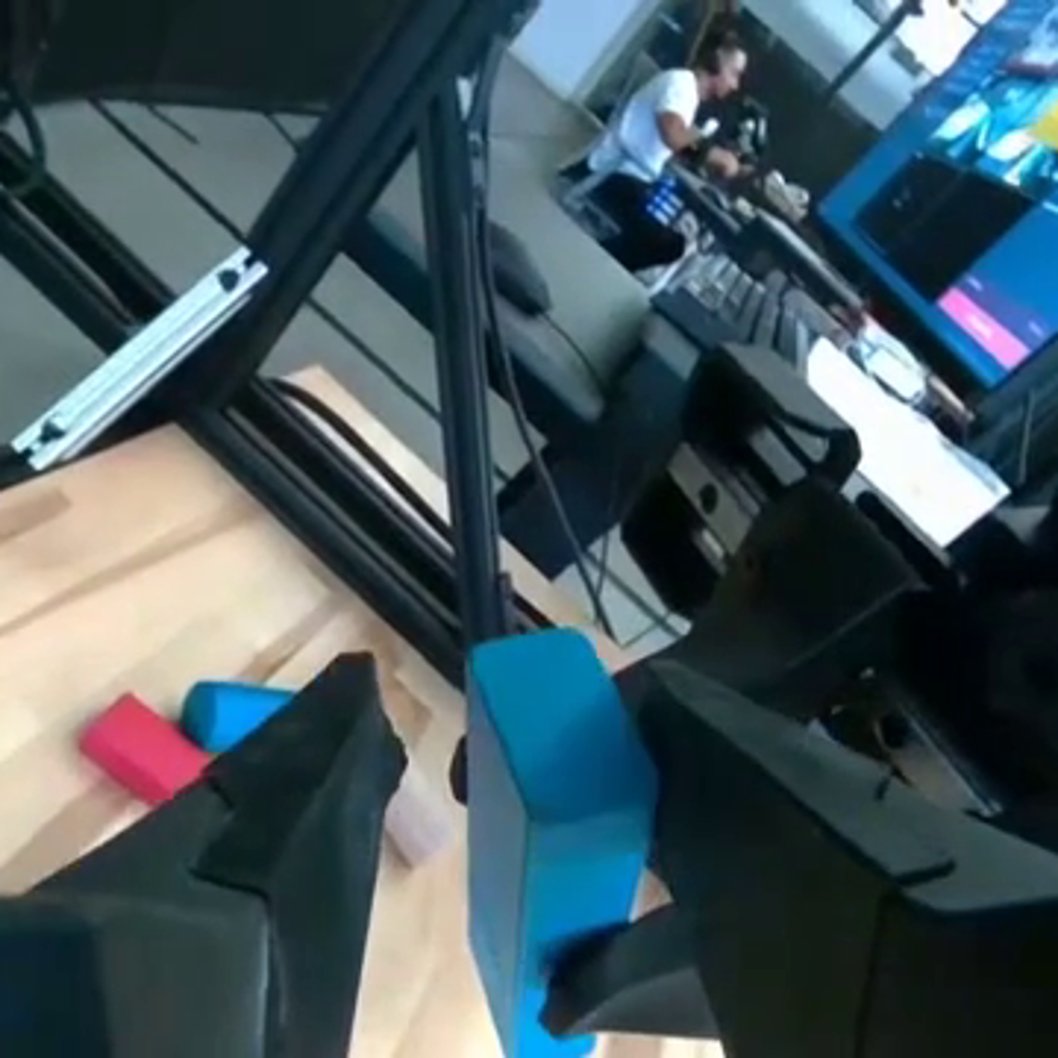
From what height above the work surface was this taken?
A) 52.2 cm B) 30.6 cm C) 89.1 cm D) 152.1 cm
B
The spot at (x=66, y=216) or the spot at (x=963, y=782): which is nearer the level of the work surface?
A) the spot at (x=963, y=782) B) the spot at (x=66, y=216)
B
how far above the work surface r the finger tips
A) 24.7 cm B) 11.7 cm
A
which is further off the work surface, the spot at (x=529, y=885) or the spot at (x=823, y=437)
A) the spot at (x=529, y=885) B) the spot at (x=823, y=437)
B
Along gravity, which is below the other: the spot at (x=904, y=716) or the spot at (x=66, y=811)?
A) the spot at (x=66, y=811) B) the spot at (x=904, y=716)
A
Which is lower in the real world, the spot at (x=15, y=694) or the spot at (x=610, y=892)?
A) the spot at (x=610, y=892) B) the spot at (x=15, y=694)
B
